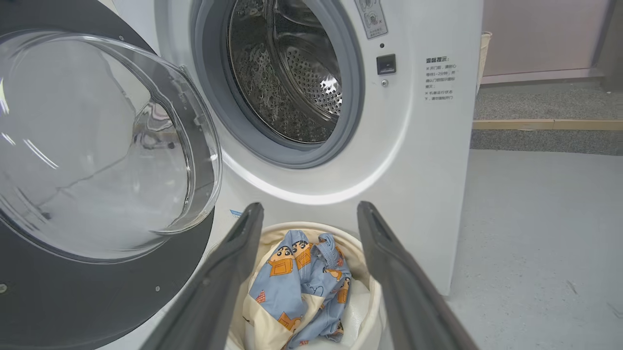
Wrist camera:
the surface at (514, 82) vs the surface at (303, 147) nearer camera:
The surface at (303, 147).
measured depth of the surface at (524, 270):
20.1 inches.
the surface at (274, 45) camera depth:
28.9 inches.
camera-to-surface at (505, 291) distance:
19.2 inches.
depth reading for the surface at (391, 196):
15.3 inches.
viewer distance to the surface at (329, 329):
14.8 inches.
